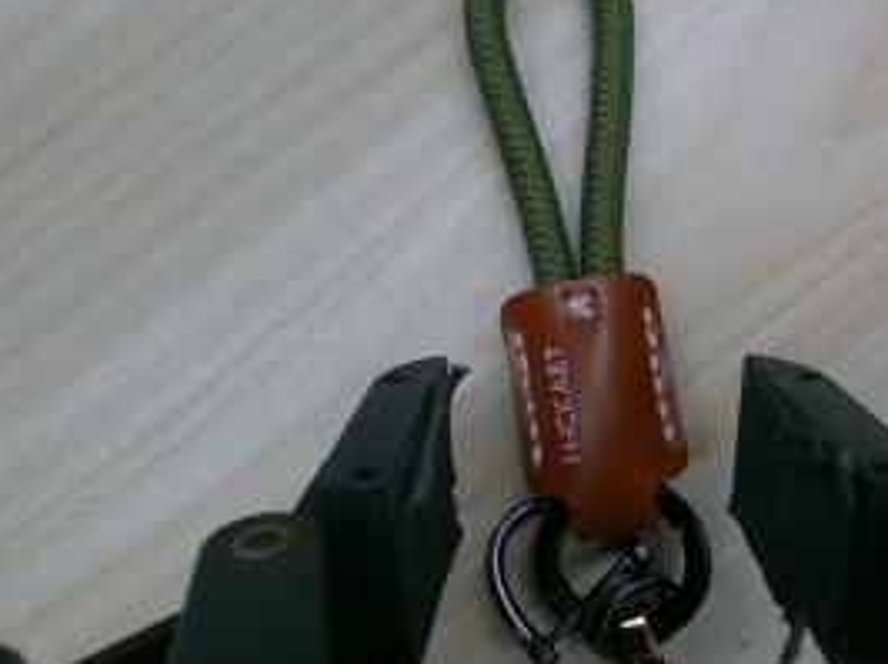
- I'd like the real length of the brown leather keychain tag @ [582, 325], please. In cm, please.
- 3.7 cm
